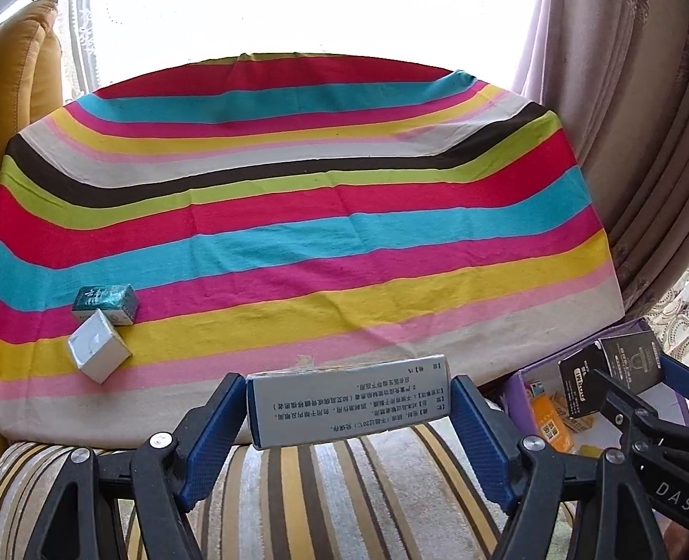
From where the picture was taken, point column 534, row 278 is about 33.2 cm away.
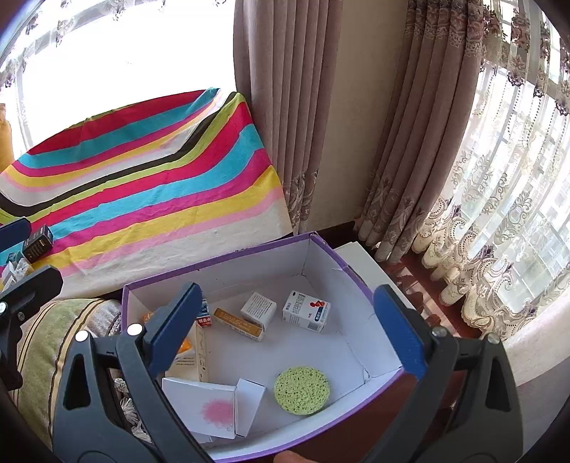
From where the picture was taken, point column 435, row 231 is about 86.9 cm away.
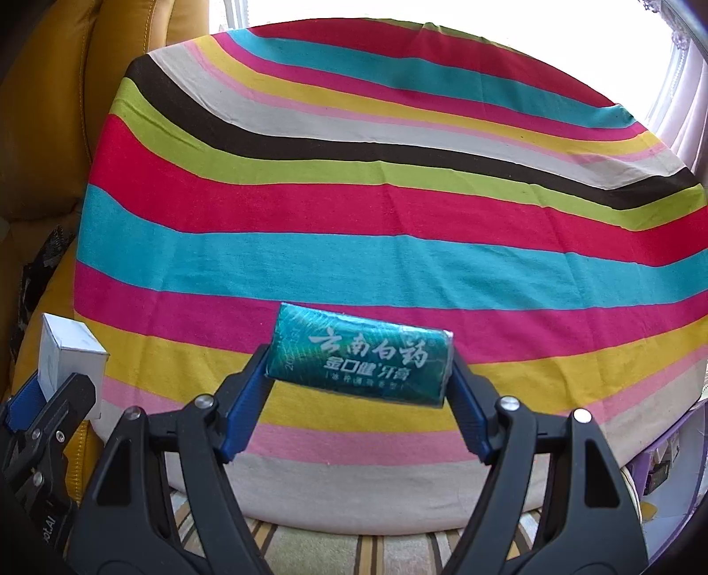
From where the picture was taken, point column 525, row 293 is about 19.7 cm away.
